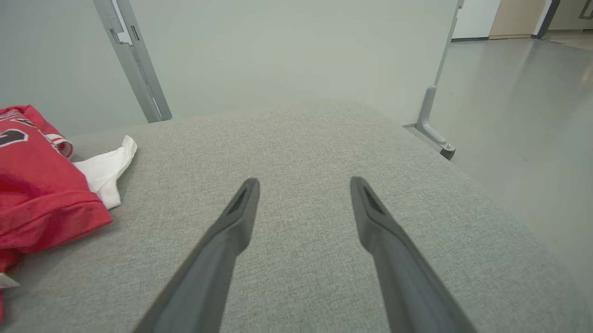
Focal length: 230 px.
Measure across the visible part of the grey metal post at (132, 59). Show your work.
Actual span: about 7.6 cm
Opposite edges: (121, 64), (147, 53)
Span in pixels = sqrt((147 - 121)^2 + (64 - 53)^2) = 28 px
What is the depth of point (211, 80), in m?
0.68
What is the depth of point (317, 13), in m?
0.65
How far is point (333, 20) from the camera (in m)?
0.67
